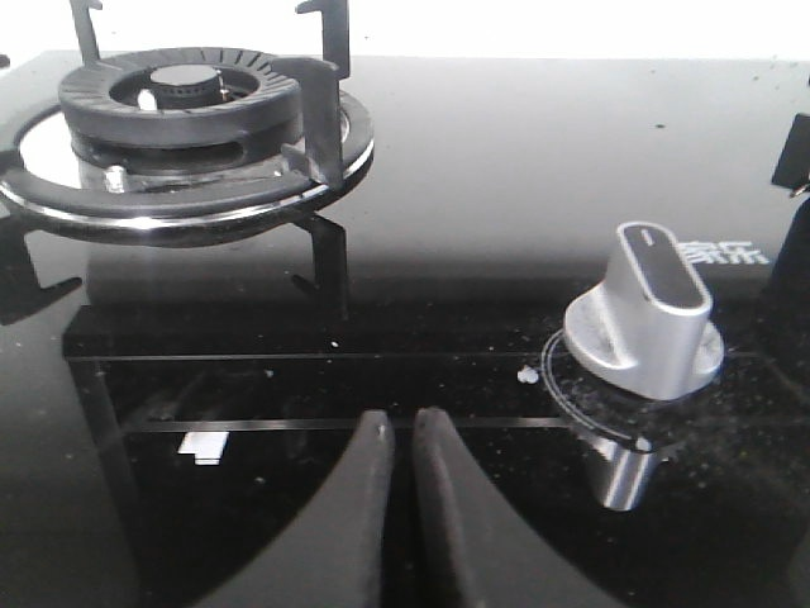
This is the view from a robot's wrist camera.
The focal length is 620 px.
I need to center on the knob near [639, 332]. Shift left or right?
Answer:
right
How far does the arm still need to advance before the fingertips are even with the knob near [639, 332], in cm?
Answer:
approx. 4.5cm
